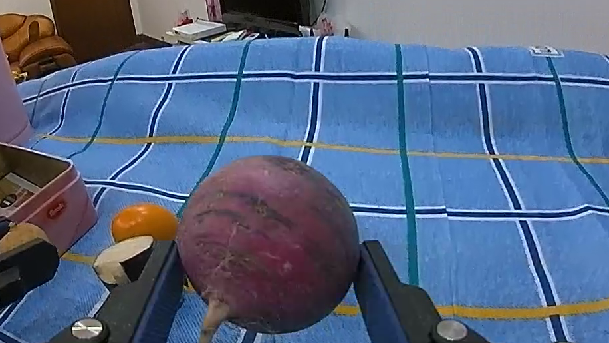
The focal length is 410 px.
The real width of the big purple-red radish is roughly 4.7cm.
Of the blue cloth and the big purple-red radish, the one sitting further away is the blue cloth.
